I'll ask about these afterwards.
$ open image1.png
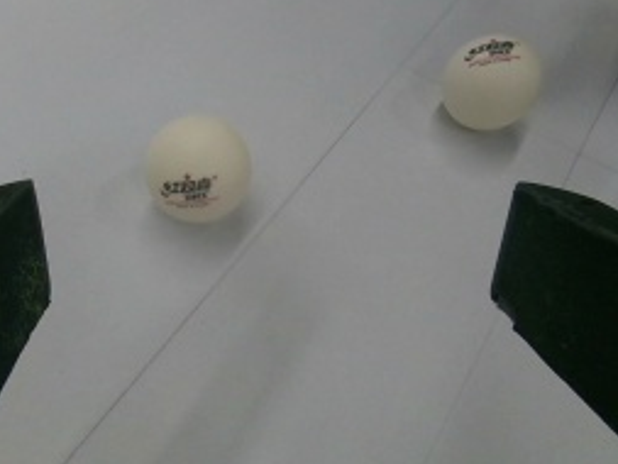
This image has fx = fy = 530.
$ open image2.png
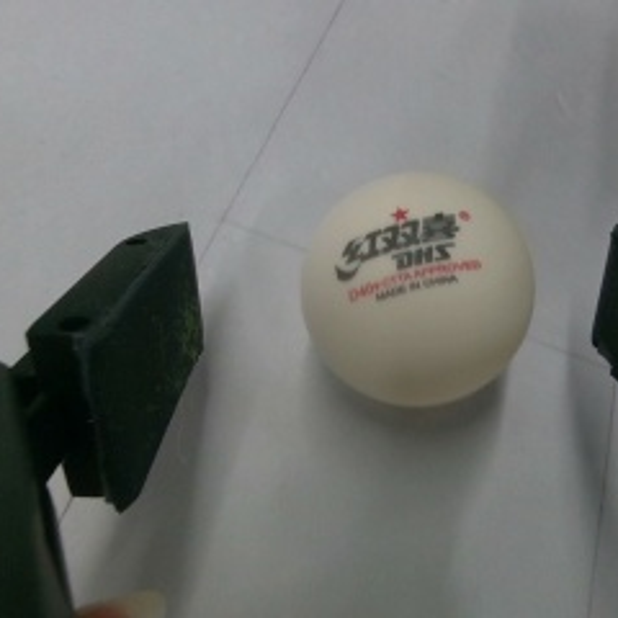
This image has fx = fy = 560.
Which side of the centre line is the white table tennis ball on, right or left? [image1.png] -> left
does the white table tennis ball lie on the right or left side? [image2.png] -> right
